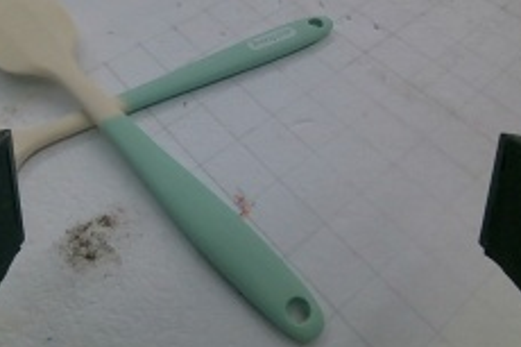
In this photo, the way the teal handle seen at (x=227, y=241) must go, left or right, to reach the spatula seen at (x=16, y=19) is left.
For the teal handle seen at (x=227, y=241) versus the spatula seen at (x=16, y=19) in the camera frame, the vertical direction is down.
